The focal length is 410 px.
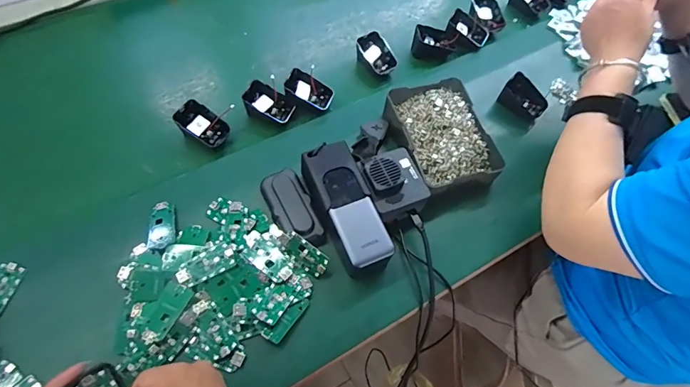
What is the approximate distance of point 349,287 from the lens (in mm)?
490

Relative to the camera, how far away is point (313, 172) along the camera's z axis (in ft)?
1.609

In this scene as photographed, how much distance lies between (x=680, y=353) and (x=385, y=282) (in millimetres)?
344

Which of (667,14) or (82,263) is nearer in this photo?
(82,263)

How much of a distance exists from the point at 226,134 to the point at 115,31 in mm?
311

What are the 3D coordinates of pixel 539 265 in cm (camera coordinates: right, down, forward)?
(28.6, 10.7, 60.6)

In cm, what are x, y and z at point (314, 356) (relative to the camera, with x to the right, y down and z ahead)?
(-3.4, 17.8, 45.2)

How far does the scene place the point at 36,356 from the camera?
17.13 inches

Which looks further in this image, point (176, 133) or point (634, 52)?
point (176, 133)

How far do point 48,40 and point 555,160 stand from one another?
77.5 centimetres

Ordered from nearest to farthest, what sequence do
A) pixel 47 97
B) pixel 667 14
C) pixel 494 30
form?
pixel 667 14
pixel 47 97
pixel 494 30

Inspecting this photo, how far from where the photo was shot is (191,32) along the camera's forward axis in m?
0.694

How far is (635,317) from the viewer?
491 mm

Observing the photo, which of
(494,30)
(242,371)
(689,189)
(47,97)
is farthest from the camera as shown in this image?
(494,30)

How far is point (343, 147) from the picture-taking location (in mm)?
508

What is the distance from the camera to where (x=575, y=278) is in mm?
555

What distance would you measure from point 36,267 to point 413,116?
0.501m

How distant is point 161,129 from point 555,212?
0.535m

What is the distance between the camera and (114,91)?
2.129ft

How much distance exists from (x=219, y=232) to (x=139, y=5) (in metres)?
0.477

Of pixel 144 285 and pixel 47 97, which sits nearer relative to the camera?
pixel 144 285

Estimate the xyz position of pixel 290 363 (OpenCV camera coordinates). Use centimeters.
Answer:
(-5.9, 18.4, 44.5)

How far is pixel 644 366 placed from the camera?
19.87 inches
